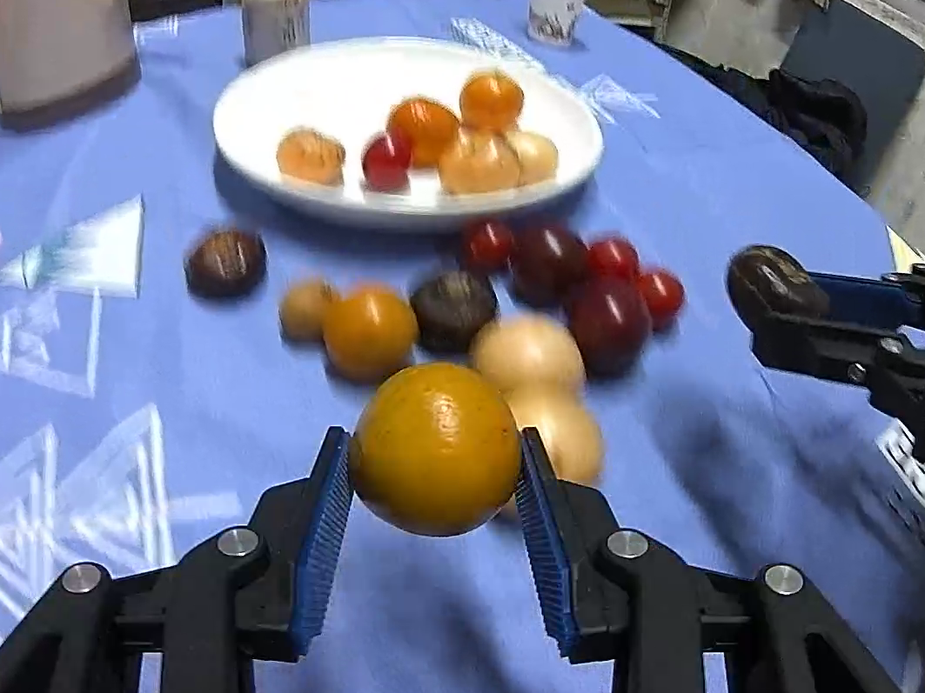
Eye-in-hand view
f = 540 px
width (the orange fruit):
1.4 in
